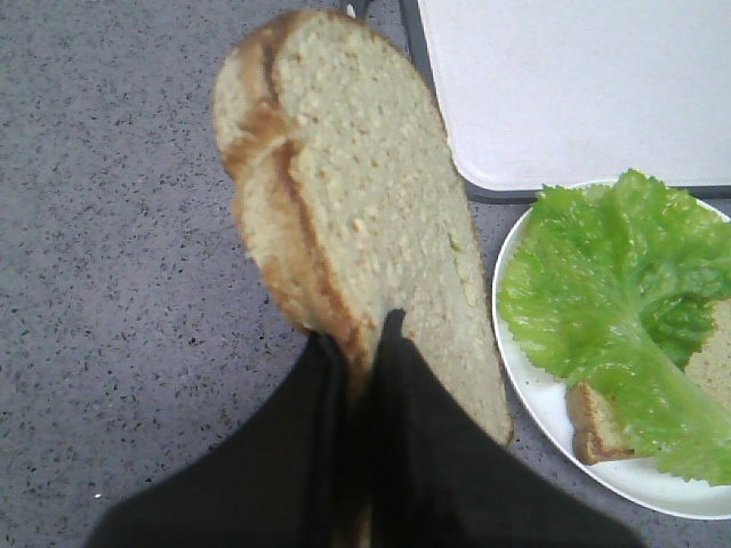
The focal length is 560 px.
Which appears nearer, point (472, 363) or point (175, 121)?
point (472, 363)

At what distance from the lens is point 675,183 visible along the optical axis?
0.360 metres

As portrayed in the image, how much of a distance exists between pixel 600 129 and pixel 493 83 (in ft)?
0.251

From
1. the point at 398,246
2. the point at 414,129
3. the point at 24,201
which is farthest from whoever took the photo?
the point at 24,201

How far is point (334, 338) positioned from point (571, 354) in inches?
7.69

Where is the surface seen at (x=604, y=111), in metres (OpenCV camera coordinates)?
(0.162, -0.093, 0.383)

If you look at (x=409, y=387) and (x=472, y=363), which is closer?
(x=409, y=387)

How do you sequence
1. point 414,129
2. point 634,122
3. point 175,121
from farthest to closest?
1. point 634,122
2. point 175,121
3. point 414,129

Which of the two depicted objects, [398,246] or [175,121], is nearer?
[398,246]

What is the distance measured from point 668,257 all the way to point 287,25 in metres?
0.248

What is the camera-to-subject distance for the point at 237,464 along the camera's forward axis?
7.0cm

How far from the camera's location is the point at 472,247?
17.9 cm

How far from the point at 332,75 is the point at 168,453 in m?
0.200

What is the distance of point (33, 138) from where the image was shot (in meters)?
0.322

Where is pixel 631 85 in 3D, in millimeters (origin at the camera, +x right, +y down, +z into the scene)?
(186, -115, 398)

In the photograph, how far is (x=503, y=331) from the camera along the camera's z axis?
29.4cm

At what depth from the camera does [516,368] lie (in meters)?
0.290

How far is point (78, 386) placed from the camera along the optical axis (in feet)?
0.864

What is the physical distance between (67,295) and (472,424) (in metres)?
0.257

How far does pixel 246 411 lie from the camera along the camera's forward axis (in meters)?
0.268

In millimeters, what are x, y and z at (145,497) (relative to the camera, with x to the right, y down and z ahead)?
(-24, 27, 61)

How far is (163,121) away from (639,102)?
316 mm

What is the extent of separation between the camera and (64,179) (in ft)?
1.023
